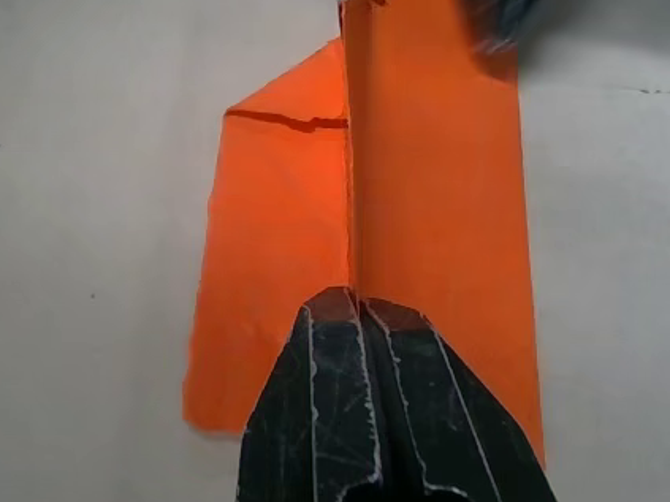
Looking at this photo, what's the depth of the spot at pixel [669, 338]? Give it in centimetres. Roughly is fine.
About 13 centimetres from the camera.

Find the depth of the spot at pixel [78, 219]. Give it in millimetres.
It's roughly 121 millimetres from the lens.

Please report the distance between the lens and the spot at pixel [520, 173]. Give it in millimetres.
Somewhere near 137 millimetres.

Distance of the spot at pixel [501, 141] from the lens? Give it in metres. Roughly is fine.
0.14 metres, roughly.

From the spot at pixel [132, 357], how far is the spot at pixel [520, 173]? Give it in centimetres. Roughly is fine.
Straight line: 9 centimetres.

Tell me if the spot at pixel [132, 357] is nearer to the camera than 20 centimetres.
Yes.

